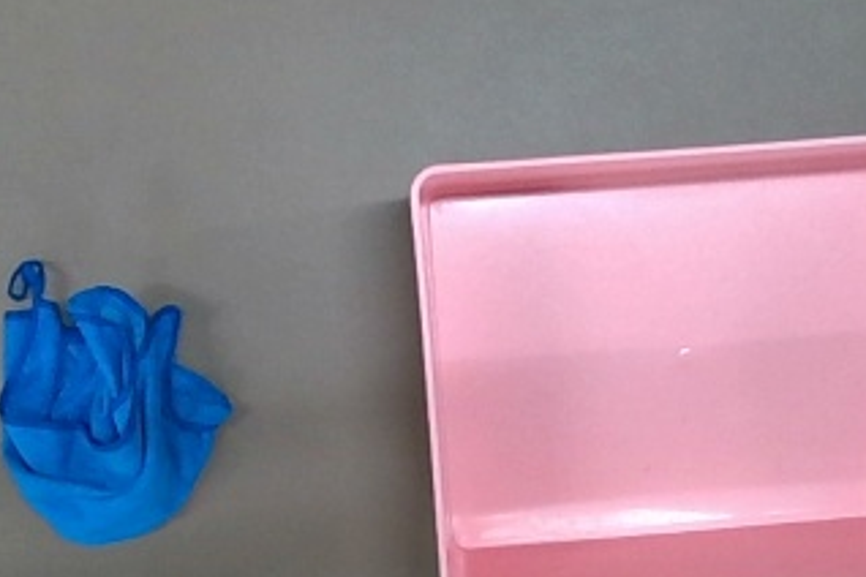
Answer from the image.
Moving the crumpled bright blue cloth wad the least distance sideways to touch a side border, which border, left or right, would it touch?
left

Which side of the photo is the crumpled bright blue cloth wad on, left or right?
left

